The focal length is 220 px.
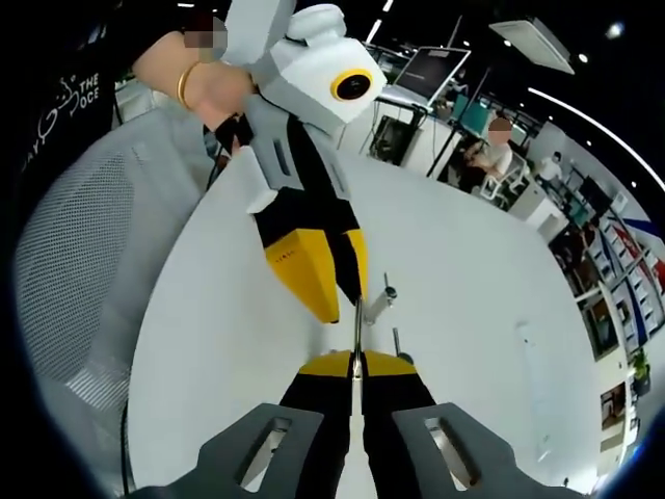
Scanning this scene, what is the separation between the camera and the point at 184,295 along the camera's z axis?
0.19 meters

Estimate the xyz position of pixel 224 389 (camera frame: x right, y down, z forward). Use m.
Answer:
(-0.111, 0.125, 0.151)

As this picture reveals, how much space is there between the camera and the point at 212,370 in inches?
6.19

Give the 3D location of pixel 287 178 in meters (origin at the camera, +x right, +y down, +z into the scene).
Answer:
(-0.029, -0.037, 0.103)

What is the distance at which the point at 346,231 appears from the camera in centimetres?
13.5

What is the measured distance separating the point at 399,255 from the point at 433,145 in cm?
191.3

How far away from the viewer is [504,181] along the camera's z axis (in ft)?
8.56

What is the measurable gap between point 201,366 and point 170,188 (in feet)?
0.83

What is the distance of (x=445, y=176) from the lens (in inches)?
90.49

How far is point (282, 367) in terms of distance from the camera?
18.4 centimetres

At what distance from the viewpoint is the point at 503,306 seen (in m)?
0.33

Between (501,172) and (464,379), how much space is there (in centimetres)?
235.3

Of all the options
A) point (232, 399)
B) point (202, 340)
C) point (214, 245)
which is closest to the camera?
point (232, 399)

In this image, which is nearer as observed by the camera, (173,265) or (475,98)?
(173,265)

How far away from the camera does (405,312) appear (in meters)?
0.27

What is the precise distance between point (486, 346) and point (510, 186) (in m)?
3.55

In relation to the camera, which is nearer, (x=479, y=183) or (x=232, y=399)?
(x=232, y=399)

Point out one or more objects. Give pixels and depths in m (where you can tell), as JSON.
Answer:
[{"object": "thin cotter pin", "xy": [356, 324]}, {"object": "pins", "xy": [381, 303], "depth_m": 0.205}]
